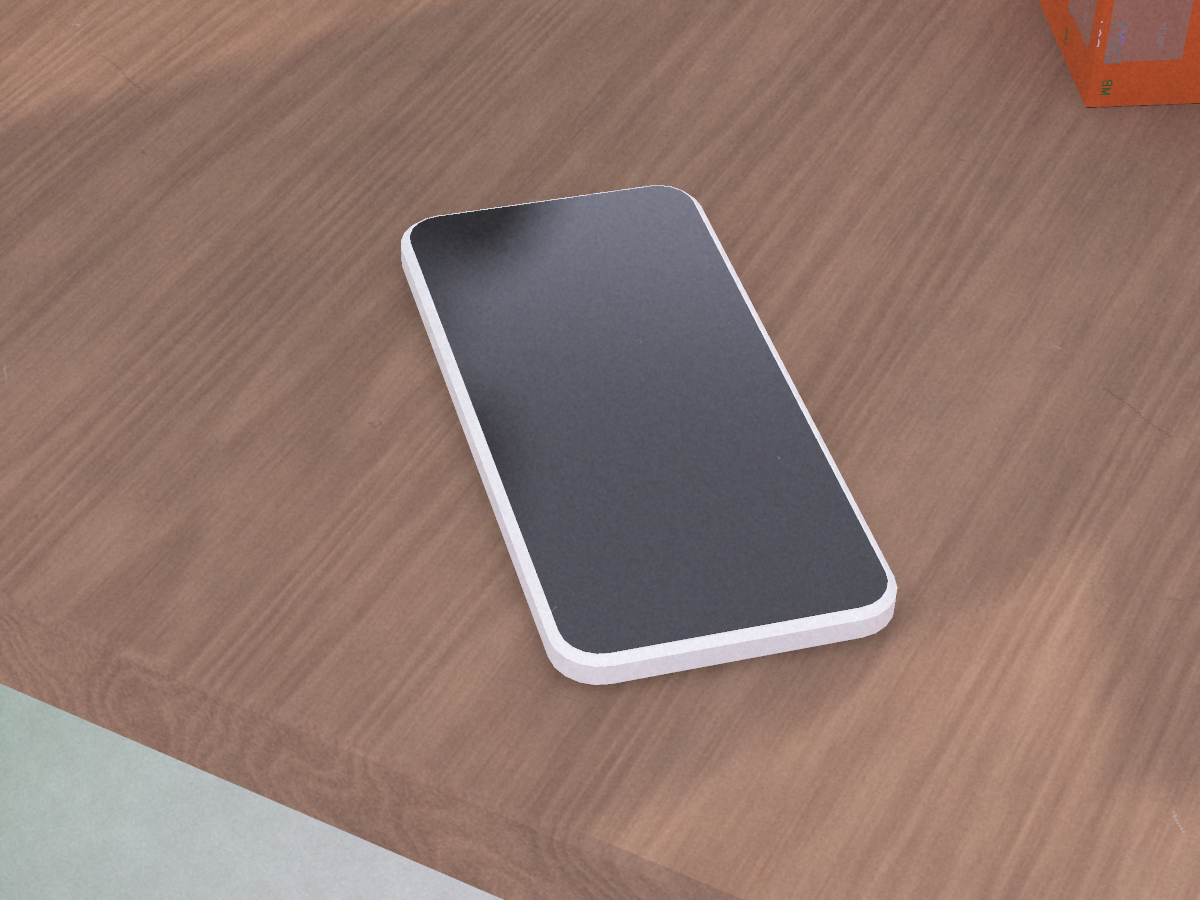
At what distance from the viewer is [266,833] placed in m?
1.644

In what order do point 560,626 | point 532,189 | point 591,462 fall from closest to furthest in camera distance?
1. point 560,626
2. point 591,462
3. point 532,189

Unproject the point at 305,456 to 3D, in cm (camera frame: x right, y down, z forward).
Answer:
(-6.2, 0.1, 56.6)

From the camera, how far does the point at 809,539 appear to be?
540mm

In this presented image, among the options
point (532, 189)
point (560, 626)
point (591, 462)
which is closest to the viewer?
point (560, 626)

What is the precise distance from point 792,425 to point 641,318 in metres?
0.047

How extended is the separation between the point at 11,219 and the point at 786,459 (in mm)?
196

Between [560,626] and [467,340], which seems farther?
[467,340]

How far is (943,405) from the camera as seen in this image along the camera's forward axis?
0.585 metres

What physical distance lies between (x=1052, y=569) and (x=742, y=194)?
0.139 meters

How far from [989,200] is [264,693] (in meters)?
0.229

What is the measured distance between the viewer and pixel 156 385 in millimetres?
581

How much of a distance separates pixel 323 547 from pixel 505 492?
3.9 centimetres

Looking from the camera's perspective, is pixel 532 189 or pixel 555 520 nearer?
pixel 555 520

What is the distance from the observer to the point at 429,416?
0.577 metres

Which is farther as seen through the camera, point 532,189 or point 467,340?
point 532,189

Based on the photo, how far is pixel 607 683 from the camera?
0.517 m

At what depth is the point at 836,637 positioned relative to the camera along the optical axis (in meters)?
0.527

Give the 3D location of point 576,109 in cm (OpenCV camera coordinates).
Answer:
(-0.6, -8.4, 66.6)

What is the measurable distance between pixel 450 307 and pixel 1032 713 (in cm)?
16.1

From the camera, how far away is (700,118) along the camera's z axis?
0.665 m

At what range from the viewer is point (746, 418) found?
22.32 inches

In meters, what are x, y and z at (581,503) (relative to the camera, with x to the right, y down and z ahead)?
(-0.004, 0.011, 0.545)
